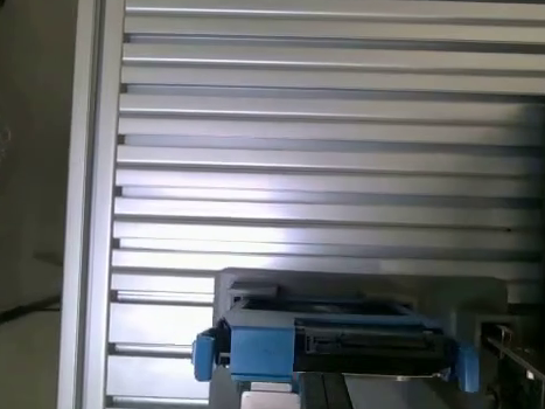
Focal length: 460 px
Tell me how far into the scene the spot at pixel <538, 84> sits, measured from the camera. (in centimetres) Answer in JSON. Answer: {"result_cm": 34.7}
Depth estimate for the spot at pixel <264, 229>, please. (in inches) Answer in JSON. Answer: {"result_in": 13.9}
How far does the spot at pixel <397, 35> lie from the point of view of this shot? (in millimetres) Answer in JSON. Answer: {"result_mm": 355}
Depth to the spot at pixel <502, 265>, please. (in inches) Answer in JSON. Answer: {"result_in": 13.5}
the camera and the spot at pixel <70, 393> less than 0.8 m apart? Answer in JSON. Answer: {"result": true}
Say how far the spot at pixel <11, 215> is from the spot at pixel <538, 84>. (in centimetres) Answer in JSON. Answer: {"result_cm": 127.4}
